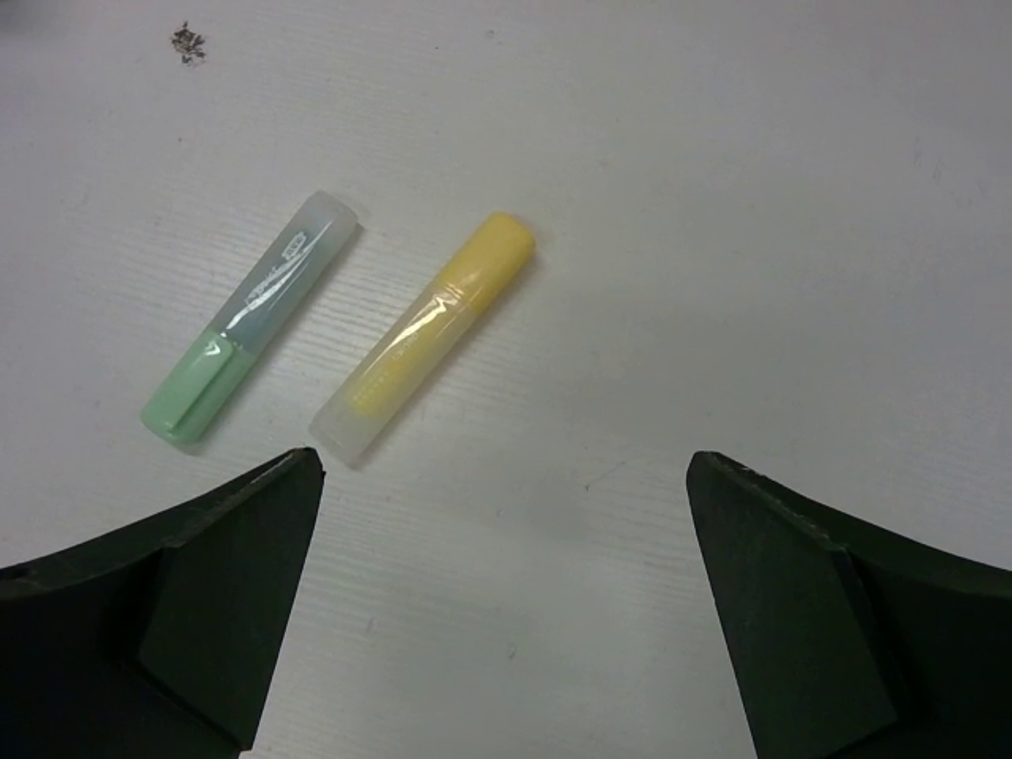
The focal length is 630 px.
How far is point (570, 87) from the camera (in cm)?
28.2
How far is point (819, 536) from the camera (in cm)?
8.8
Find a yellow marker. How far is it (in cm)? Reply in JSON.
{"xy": [497, 252], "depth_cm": 24.7}
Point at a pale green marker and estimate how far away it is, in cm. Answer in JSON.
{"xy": [187, 399], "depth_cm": 23.4}
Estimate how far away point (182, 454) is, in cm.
24.5
